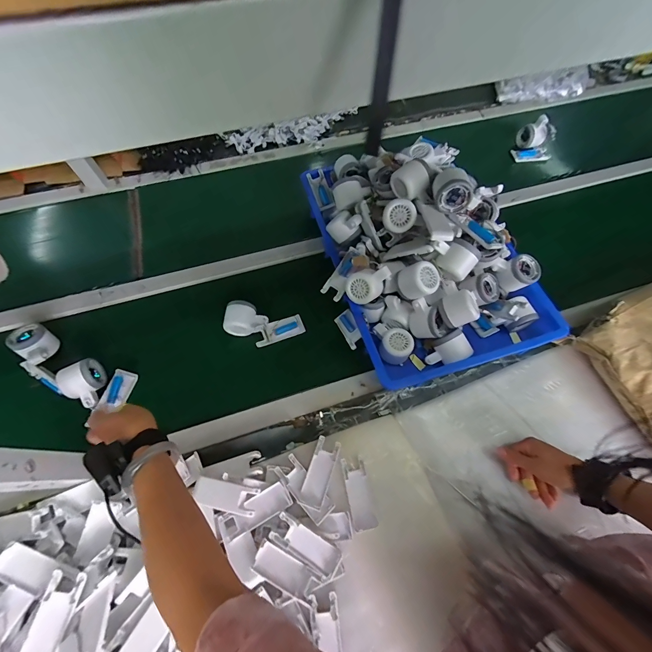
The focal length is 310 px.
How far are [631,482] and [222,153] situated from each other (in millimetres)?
1064

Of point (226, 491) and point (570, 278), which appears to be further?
point (570, 278)

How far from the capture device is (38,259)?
0.659 meters

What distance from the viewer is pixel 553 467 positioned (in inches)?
18.13

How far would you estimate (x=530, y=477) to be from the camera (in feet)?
1.635

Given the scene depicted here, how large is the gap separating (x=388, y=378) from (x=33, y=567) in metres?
0.555

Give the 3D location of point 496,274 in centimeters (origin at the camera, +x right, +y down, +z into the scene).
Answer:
(32.3, -9.8, 58.0)

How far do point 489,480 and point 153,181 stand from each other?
0.994 metres

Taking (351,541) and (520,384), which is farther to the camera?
(520,384)

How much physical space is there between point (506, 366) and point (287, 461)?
451 millimetres

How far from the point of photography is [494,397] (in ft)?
1.903

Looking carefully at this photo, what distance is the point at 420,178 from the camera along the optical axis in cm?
52.6

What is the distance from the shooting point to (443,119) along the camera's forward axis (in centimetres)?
94.6

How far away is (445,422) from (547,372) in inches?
8.98

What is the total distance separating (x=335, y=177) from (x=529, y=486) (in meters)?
0.712

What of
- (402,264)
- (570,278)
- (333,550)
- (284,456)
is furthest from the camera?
(570,278)

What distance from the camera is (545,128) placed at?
81.5 cm

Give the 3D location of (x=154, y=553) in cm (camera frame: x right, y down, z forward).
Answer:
(-17.1, 22.7, 30.4)

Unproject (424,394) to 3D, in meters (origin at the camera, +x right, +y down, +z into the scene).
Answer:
(0.187, 0.131, 0.580)

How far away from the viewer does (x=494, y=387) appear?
1.926ft

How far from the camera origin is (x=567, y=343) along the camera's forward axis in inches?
23.01

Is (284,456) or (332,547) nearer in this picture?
(332,547)

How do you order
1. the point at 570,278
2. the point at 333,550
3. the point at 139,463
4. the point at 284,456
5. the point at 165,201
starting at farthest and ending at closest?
the point at 570,278 > the point at 165,201 > the point at 284,456 > the point at 333,550 > the point at 139,463
